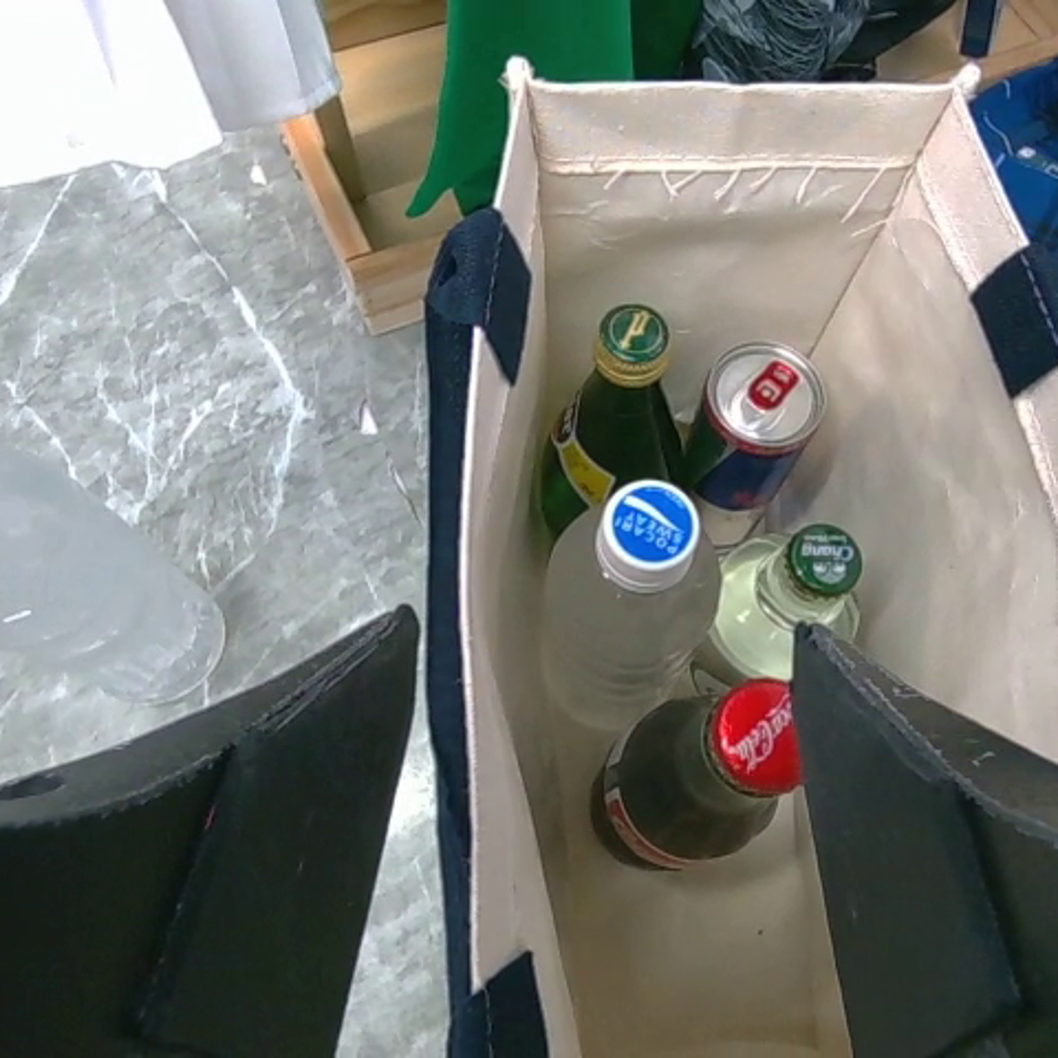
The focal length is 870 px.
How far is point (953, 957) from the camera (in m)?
0.07
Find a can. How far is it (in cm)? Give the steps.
Location: (765, 402)
Edge pixels: (699, 414), (789, 470)
Size in the image = sqrt((789 - 699)**2 + (470 - 414)**2) = 106 px
Physical size ~ 4.8 cm
Depth = focal length * physical size / size in the image = 870 * 4.8 / 106 = 39.4 cm
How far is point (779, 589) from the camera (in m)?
0.32
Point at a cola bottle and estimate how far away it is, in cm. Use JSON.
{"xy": [688, 787], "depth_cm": 24.2}
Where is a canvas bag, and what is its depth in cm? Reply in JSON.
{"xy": [834, 221], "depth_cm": 30.9}
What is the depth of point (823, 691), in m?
0.13
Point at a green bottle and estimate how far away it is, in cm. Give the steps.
Location: (613, 435)
Edge pixels: (556, 422), (673, 422)
Size in the image = 673 - 556 = 117 px
Physical size ~ 5.0 cm
Depth = focal length * physical size / size in the image = 870 * 5.0 / 117 = 37.2 cm
